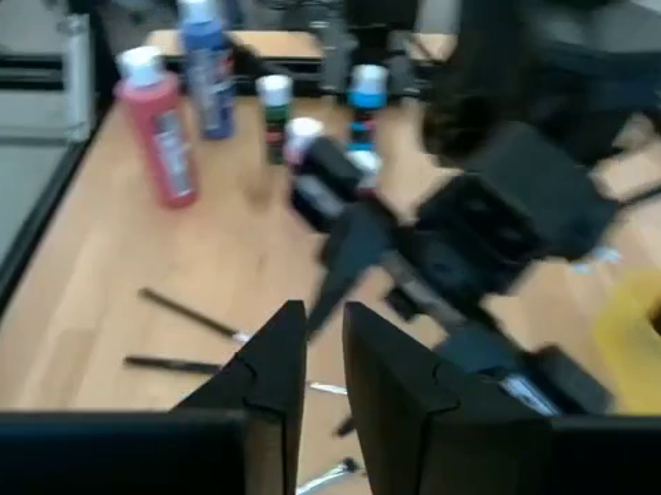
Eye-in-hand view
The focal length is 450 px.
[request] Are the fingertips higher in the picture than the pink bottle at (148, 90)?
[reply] no
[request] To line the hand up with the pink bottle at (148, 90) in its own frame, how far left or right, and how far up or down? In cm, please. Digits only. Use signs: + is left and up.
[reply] 13.1, 4.5
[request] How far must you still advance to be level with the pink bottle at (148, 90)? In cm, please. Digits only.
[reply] 31.3
